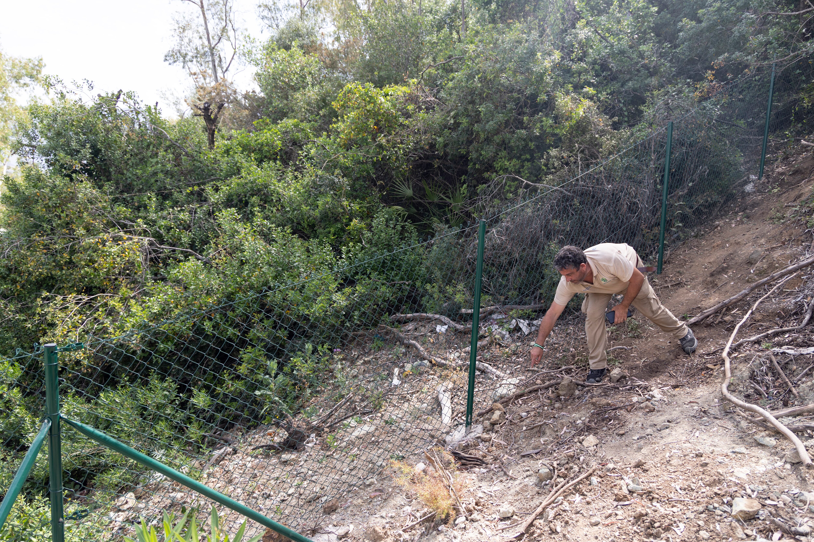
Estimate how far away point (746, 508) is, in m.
2.16
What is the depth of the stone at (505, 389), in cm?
414.1
